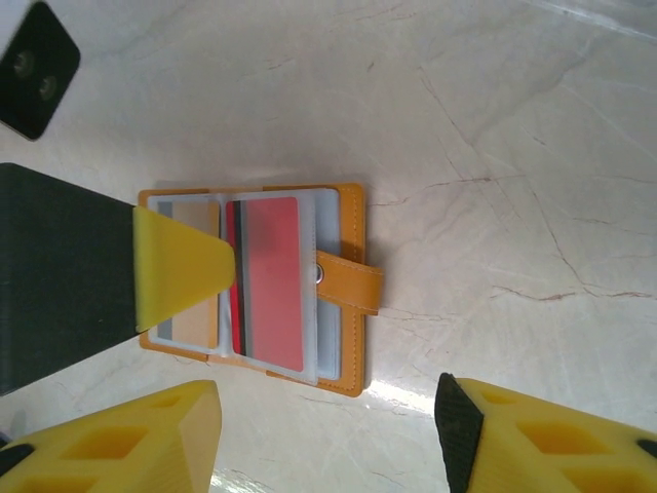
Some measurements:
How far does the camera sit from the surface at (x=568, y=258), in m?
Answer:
0.153m
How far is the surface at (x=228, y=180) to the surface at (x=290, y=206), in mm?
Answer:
58mm
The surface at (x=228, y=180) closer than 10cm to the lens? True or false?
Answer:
false
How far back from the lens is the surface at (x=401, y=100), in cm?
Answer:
18.2cm
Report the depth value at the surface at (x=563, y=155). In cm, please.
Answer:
15.2cm
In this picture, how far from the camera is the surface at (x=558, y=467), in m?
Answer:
0.057m
